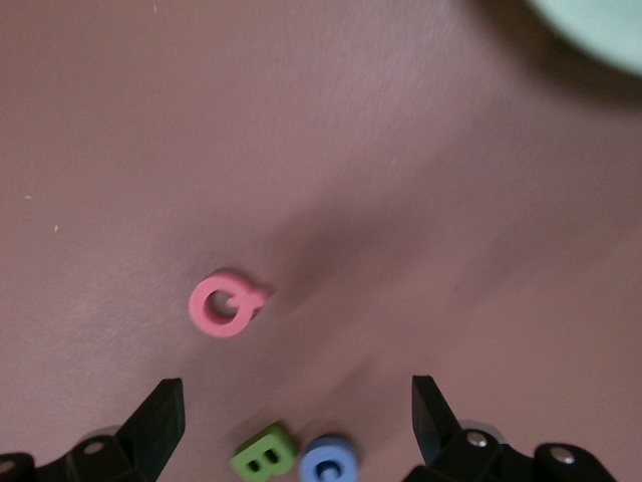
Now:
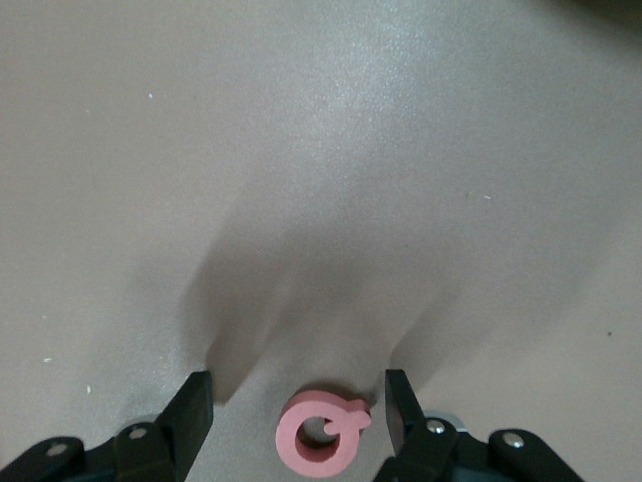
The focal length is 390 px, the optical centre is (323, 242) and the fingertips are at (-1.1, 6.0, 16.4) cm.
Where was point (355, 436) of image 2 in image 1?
[250, 312]
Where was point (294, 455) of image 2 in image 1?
[201, 314]
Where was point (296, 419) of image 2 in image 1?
[209, 288]
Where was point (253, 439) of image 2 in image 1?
[174, 298]
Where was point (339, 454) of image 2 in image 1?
[234, 322]
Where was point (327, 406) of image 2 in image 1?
[235, 284]
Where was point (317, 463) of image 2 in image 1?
[217, 325]
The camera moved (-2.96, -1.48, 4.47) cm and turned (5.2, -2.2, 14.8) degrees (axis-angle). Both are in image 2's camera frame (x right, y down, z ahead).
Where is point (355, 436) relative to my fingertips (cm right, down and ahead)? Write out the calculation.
In image 1: (250, 312)
Lens distortion: small
With the camera's turn undone = (250, 312) rotated by (-5.2, 2.2, -14.8) degrees = (289, 363)
Shift in y = 363 - 436 = -73 px
Pixels from centre = 363 - 242 = 121 px
Depth = (focal length * move down - pixels from centre * move ahead) / shift = (390 * (-1.48) - 121 * 4.47) / (-73) = (-577.2 - 540.87) / (-73) = -1118.07 / (-73) = 15.3 cm
Right of the camera = (x - centre x) * depth / focal length = (355 - 323) * 15.3 / 390 = 1.3 cm
Down from the camera = (y - centre y) * depth / focal length = (436 - 242) * 15.3 / 390 = 7.6 cm
Offset = (right, down, depth) - fingertips = (1.3, 7.6, 15.3) - (-1.1, 6.0, 16.4) = (2.4, 1.6, -1.1) cm
Would closing now pinch that exact spot? maybe
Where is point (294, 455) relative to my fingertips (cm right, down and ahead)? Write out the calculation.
In image 1: (201, 314)
Lens distortion: small
With the camera's turn undone = (201, 314) rotated by (-5.2, 2.2, -14.8) degrees = (242, 378)
Shift in y = 378 - 455 = -77 px
Pixels from centre = 378 - 242 = 136 px
Depth = (focal length * move down - pixels from centre * move ahead) / shift = (390 * (-1.48) - 136 * 4.47) / (-77) = (-577.2 - 607.92) / (-77) = -1185.12 / (-77) = 15.4 cm
Right of the camera = (x - centre x) * depth / focal length = (294 - 323) * 15.4 / 390 = -1.1 cm
Down from the camera = (y - centre y) * depth / focal length = (455 - 242) * 15.4 / 390 = 8.4 cm
Offset = (right, down, depth) - fingertips = (-1.1, 8.4, 15.4) - (-1.1, 6.0, 16.4) = (0.0, 2.4, -1.0) cm
Would closing now pinch that exact spot? no
